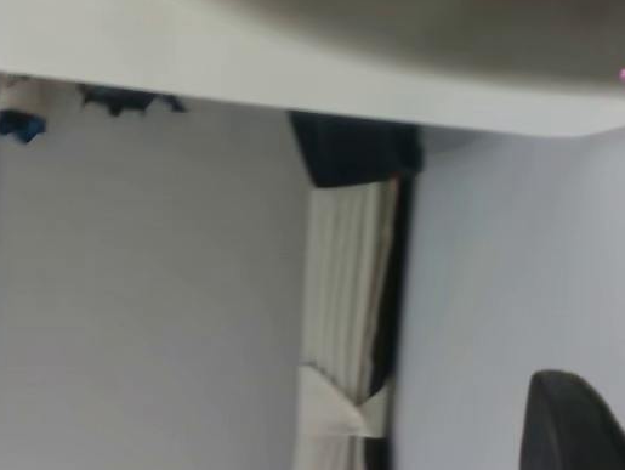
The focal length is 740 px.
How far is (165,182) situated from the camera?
149.5 cm

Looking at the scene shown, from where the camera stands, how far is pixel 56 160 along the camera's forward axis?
1472 mm

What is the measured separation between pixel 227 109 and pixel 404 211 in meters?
0.49

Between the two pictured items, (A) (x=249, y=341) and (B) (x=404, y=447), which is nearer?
(B) (x=404, y=447)

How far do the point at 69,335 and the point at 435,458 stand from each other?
80.8cm

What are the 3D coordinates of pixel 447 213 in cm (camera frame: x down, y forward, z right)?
(-3.0, 102.3, 18.6)

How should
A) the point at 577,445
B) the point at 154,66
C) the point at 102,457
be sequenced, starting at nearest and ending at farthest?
1. the point at 577,445
2. the point at 154,66
3. the point at 102,457

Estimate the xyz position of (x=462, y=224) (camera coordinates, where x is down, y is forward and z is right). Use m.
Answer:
(-0.014, 0.962, 0.195)

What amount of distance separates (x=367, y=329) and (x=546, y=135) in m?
0.61

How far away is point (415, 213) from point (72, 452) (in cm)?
84.5

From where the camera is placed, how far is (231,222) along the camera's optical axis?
1.51 m

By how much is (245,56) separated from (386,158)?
47.6cm

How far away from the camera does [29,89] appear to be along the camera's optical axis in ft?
4.71

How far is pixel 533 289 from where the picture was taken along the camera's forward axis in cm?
75.3

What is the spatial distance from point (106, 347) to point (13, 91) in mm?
517

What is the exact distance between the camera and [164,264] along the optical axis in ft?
4.90

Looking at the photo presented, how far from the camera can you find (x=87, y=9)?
0.41 m

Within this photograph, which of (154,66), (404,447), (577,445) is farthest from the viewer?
(404,447)

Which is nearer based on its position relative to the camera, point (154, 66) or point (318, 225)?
point (154, 66)

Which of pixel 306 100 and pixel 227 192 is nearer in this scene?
pixel 306 100

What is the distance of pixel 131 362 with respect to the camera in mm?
1486

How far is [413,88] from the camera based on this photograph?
525 mm

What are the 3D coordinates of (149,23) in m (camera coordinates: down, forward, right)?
(-0.120, 0.432, -0.092)
